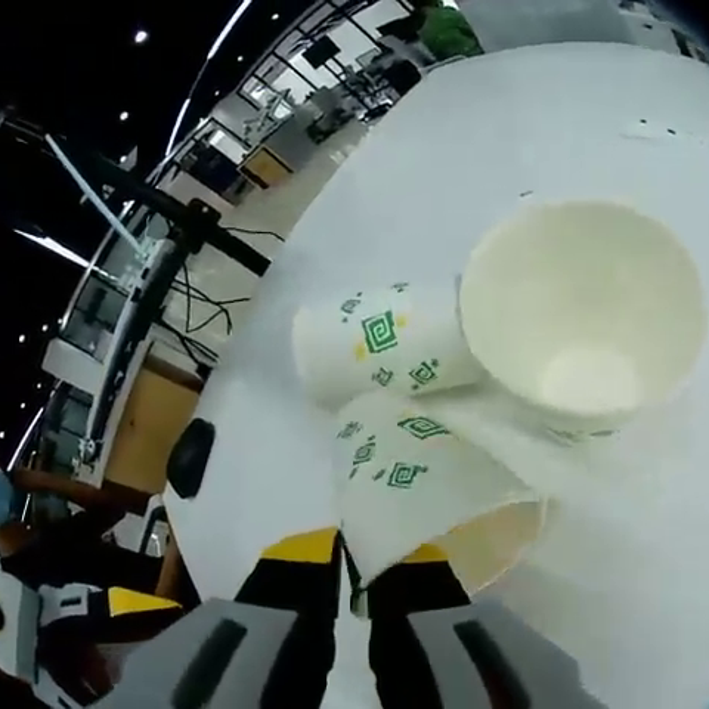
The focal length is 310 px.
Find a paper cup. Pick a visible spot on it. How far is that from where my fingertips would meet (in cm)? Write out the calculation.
Where the fingertips would meet: at (378, 505), depth ≈ 12.8 cm
Paper cup: at (390, 338), depth ≈ 13.7 cm
Ahead = object depth − fingertip depth = 13.7 − 12.8 = 0.9 cm
Right of the fingertips ≈ 0.6 cm
Down from the fingertips ≈ -7.3 cm
Total distance = √(ahead² + right² + down²) = √(0.9² + 0.6² + (-7.3)²) = 7.4 cm
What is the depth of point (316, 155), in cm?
334.4
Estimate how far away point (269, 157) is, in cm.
325.7
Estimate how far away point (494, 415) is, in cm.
14.6
